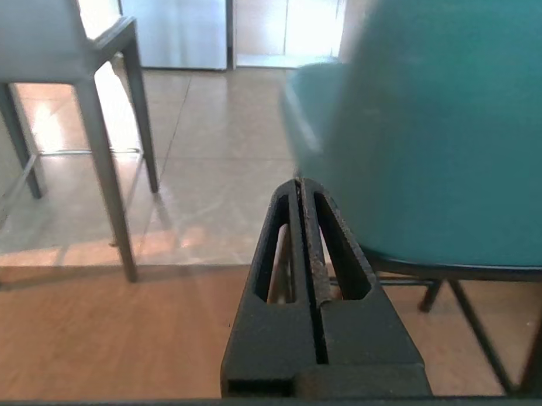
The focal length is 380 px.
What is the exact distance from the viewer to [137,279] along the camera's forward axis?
1040 mm

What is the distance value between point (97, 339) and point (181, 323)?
19.7 centimetres

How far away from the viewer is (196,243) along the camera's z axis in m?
1.171

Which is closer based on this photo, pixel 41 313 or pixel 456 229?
pixel 456 229

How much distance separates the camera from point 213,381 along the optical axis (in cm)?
82.5

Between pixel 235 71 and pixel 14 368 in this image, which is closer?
pixel 14 368

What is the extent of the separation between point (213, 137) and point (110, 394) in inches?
47.28

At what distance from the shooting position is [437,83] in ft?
0.756

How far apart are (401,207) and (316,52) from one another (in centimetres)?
249.9

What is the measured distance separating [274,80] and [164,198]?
139.0cm

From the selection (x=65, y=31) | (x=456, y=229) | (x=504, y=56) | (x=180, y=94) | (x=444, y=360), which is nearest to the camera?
(x=504, y=56)

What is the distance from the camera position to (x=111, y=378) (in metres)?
0.812

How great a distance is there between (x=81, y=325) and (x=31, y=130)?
3.884 feet

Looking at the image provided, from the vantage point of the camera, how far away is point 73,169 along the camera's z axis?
1.459 meters

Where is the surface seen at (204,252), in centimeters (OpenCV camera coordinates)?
(-20.0, 15.0, 113.9)

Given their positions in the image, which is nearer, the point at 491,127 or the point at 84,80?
the point at 491,127

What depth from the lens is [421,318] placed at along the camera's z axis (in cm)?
99.4

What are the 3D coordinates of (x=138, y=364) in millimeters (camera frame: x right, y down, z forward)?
(-298, 365, 845)

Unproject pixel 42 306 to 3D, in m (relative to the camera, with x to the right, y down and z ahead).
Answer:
(-0.579, 0.263, 0.946)

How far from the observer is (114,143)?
165.6 centimetres

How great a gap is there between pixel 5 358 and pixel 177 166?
0.891 meters

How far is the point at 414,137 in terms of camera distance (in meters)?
0.260

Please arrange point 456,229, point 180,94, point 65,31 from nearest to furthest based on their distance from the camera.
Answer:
point 456,229 < point 65,31 < point 180,94
